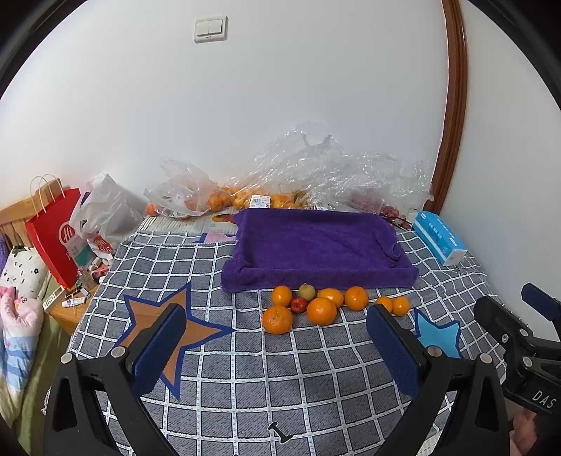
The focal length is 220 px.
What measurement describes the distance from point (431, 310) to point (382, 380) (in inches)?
7.16

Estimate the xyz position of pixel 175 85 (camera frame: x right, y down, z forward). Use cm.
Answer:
(-27.5, -43.0, 42.1)

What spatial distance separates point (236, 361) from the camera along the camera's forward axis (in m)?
0.24

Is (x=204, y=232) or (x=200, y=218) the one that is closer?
(x=204, y=232)

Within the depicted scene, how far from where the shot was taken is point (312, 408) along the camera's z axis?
0.20 metres

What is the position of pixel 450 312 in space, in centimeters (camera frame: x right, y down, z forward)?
(32.3, 12.8, 29.2)

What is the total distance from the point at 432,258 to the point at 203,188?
0.56 meters

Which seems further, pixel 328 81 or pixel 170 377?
pixel 328 81

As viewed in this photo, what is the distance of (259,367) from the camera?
23.8 cm

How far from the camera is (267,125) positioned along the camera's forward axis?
0.52 metres

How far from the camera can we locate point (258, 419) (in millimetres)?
184

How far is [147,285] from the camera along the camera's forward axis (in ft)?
1.09

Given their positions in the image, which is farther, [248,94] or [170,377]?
[248,94]

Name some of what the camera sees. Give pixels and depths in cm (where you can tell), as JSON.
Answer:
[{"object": "small red fruit", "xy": [297, 304], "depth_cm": 31.2}, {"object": "white bag", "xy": [105, 214], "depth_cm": 45.7}, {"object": "red paper bag", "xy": [58, 235]}, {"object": "purple towel", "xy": [315, 246], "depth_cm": 44.8}, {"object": "greenish fruit", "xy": [307, 291], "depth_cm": 32.7}]

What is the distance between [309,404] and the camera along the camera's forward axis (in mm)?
200

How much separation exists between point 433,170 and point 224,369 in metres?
0.87

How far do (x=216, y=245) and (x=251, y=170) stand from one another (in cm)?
22.1

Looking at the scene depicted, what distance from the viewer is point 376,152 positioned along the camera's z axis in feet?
1.90
